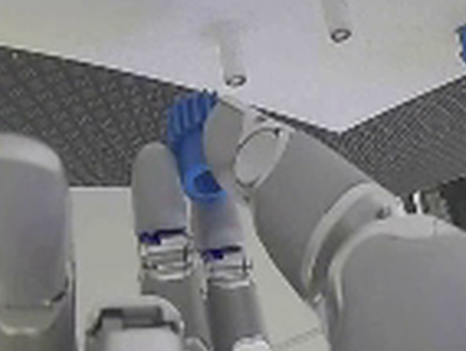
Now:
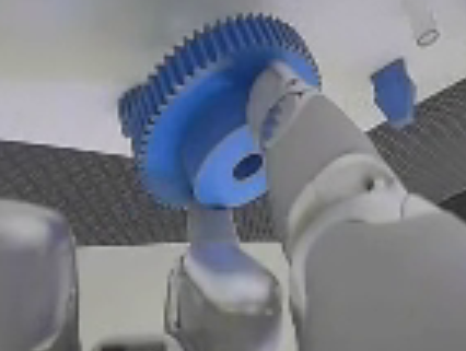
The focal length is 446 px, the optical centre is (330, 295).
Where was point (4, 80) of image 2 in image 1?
out of view
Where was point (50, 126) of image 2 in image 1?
[124, 47]
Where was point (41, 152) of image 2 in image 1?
[105, 78]
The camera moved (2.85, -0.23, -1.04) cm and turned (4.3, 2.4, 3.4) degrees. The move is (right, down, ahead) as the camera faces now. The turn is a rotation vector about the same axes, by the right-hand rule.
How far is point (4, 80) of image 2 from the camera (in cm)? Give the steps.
Same point in image 1: out of view, so can't triangulate
Depth by eye: about 11.9 cm
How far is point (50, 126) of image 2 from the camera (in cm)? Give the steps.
Same point in image 1: (124, 47)
Lens distortion: too large to triangulate
Depth by eye: about 15.7 cm
